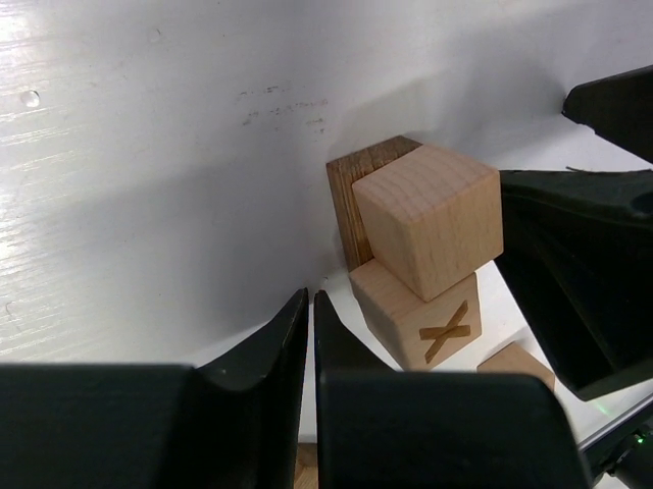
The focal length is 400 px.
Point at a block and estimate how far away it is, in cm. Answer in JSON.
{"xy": [430, 206], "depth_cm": 9.9}
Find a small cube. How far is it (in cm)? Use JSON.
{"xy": [513, 359], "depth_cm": 23.0}
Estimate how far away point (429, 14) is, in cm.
12.2
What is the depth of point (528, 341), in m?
0.246
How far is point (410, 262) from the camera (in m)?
0.106
